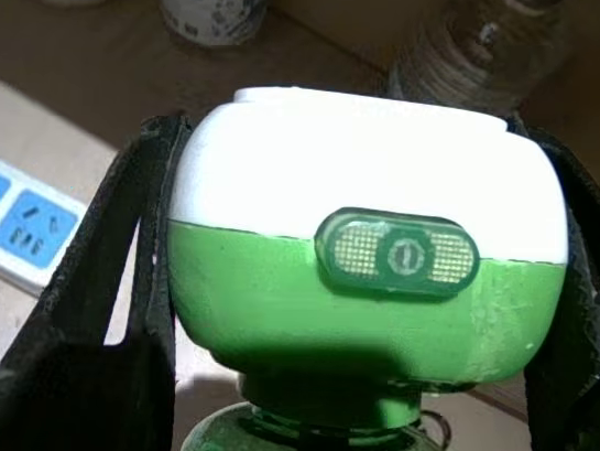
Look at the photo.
[INFO] the spot at pixel (x=232, y=193) z-depth: 7.8 centimetres
[INFO] the spot at pixel (x=324, y=226) observed depth: 7.6 centimetres
[INFO] camera-to-spot at pixel (x=9, y=226) distance: 37.0 centimetres
